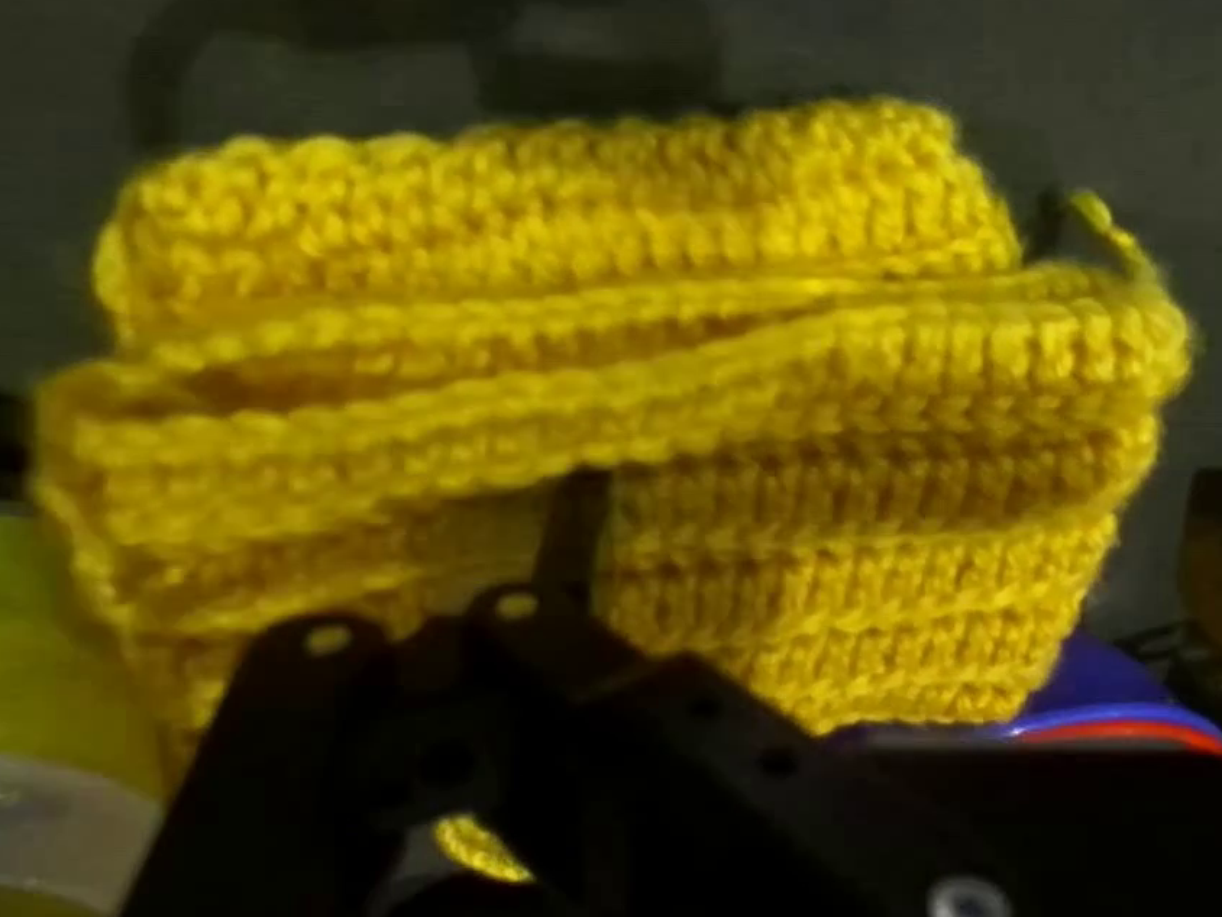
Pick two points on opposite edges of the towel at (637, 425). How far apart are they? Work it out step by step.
Physical span ≈ 16.3 cm
Endpoints: (32, 458), (1176, 396)
Apparent span = √((1176 - 32)² + (458 - 396)²) = 1146 px
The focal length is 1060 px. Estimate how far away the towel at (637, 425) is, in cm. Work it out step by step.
Distance from the camera = focal length · physical span / apparent span = 1060 · 16.3 / 1146 = 15.1 cm
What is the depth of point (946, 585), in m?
0.181
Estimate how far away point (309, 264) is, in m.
0.136
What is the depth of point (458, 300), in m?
0.137
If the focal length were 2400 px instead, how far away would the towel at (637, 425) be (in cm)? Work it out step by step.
Distance from the camera = focal length · physical span / apparent span = 2400 · 16.3 / 1146 = 34.1 cm
